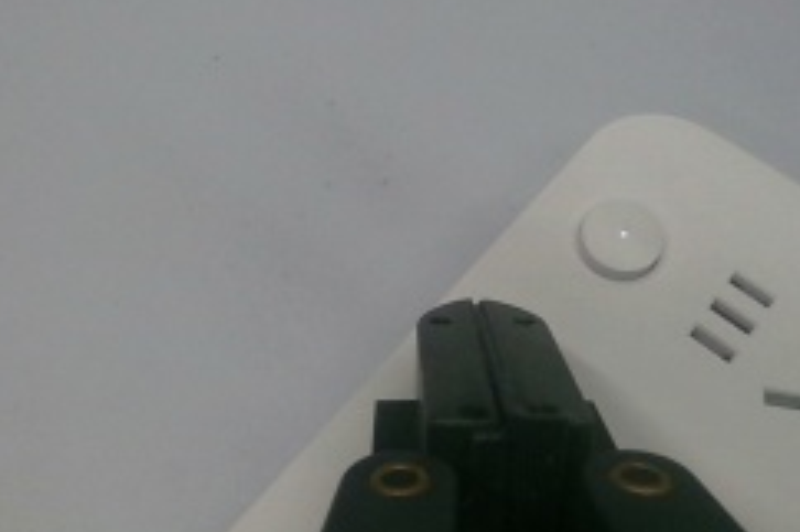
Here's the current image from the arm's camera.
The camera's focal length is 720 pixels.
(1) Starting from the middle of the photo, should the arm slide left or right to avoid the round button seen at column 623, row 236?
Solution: left
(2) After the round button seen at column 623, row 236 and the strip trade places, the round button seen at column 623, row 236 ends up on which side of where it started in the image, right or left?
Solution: right
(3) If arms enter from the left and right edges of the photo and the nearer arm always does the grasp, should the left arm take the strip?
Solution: no
